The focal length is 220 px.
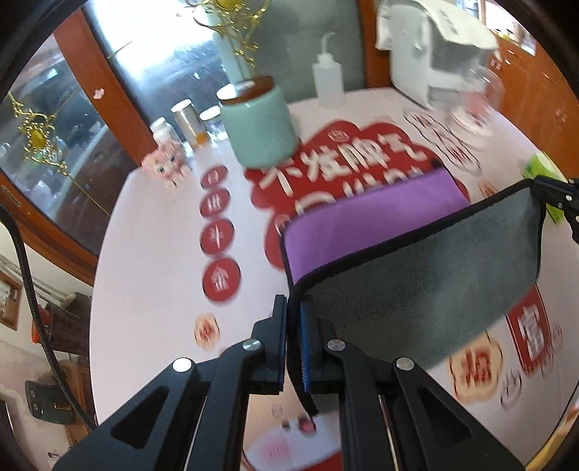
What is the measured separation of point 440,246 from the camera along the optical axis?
5.24 inches

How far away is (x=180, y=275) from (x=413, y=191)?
13.64 inches

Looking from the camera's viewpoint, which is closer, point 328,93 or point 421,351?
point 421,351

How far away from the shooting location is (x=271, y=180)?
340mm

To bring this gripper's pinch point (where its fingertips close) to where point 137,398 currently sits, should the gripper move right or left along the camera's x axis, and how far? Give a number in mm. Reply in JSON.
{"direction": "left", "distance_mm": 47}

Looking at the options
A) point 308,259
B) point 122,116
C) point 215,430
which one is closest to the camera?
point 215,430

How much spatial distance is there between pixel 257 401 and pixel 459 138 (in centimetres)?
55.1

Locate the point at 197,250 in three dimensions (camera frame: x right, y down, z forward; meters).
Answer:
(-0.129, 0.007, 0.302)

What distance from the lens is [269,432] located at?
0.560 feet

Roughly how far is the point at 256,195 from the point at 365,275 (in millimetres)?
235

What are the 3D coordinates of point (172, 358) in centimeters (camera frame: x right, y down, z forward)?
(-14.7, 14.4, 22.9)

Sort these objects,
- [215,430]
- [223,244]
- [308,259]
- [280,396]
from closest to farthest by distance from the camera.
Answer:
[215,430]
[280,396]
[308,259]
[223,244]

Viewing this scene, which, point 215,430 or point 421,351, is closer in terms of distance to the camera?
point 215,430

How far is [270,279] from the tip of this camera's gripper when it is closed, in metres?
0.129

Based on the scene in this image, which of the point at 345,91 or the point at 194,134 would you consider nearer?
the point at 194,134

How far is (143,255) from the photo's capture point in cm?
32.4

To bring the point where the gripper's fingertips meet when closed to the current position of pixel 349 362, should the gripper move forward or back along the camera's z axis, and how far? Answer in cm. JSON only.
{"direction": "back", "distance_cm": 6.3}

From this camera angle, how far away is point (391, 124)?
36.6 centimetres

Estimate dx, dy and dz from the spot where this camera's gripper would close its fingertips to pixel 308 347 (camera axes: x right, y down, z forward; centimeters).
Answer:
(0.8, 0.4, -5.2)

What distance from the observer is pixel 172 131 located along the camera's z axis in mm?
410

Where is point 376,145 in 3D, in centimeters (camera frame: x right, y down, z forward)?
(15.2, -17.2, 33.8)

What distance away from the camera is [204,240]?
12.13 inches

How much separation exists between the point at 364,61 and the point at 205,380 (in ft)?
2.266

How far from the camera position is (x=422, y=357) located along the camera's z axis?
156mm

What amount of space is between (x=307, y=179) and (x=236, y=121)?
5.42 inches

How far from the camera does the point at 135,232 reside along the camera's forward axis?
14.12 inches

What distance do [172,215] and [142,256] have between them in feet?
0.295
